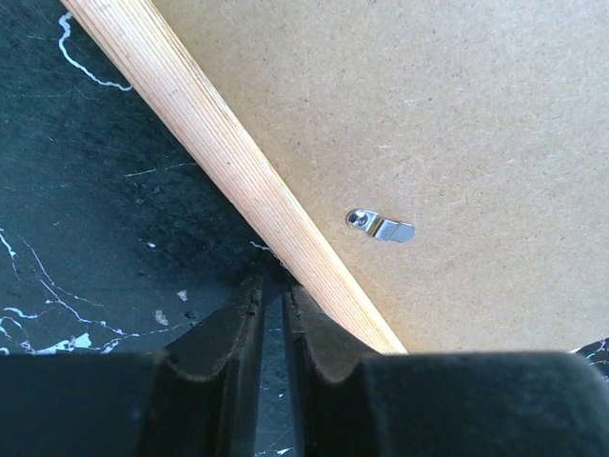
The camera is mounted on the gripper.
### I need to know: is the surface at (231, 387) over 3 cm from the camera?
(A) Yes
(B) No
A

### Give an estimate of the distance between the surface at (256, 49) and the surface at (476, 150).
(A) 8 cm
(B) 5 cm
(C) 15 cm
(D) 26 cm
A

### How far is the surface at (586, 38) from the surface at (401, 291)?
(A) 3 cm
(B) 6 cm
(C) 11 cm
C

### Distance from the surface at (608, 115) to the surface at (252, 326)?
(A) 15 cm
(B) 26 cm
A

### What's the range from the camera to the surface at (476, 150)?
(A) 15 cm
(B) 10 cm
A

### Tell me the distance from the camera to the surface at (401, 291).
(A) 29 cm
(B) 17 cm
B

